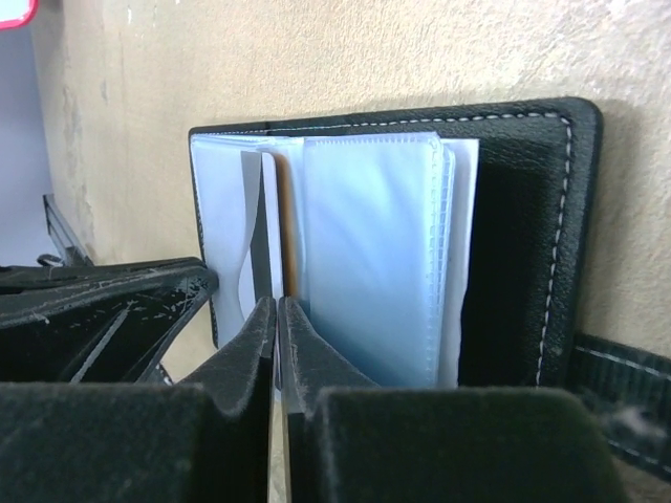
- how far left or right do the fingers have to go to be in line with the short black strap
[meters] Just the number. Use signs: + is right.
= 0.064
